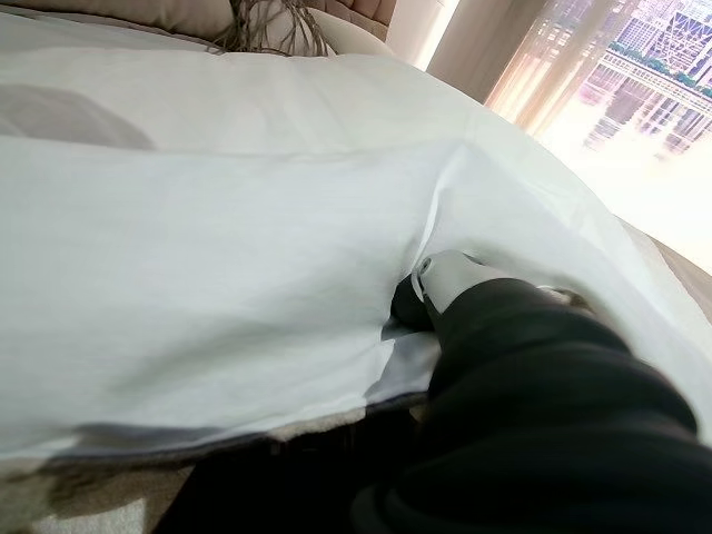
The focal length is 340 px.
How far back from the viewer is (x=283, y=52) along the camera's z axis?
0.973 m

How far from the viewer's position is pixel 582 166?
254.8cm

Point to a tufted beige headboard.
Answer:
(365, 8)

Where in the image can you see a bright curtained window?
(577, 77)
